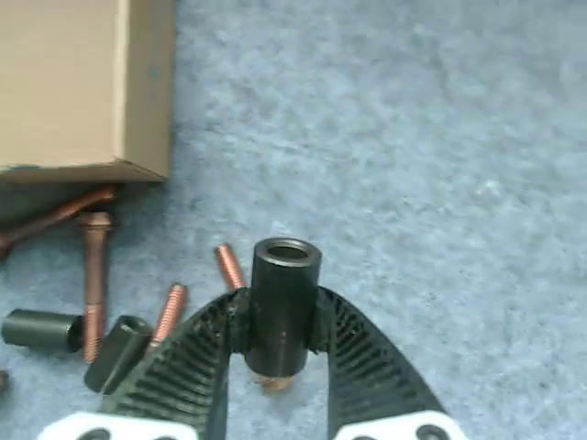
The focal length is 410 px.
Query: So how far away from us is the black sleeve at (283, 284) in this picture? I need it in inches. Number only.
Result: 4.2
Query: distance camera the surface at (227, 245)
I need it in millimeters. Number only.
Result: 207
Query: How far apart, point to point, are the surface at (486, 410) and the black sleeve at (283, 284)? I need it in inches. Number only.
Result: 5.9
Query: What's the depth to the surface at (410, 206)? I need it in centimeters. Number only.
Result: 20.6
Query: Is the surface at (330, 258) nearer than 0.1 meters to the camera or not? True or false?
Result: false
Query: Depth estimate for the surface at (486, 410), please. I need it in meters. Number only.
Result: 0.199
